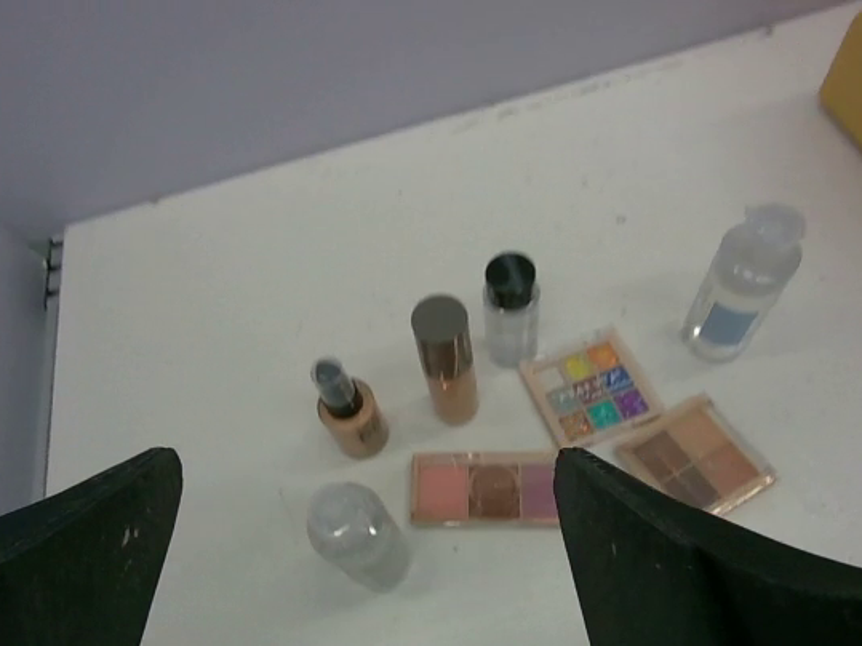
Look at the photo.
Q1. Does moving the gripper forward 40 cm result in the fingertips stopping short of the colourful palette at 594,386?
A) No B) Yes
A1. A

Q2. To place the pink palette at 482,488 at the brown palette at 693,453, which direction across the image would it travel, left or right?
A) right B) left
A2. A

Q3. Would moving the gripper left take it toward the colourful palette at 594,386?
A) No B) Yes
A3. A

Q4. From the colourful palette at 594,386, which vertical direction in the image leads to the pink palette at 482,488? Select up or down.
A) up B) down
A4. B

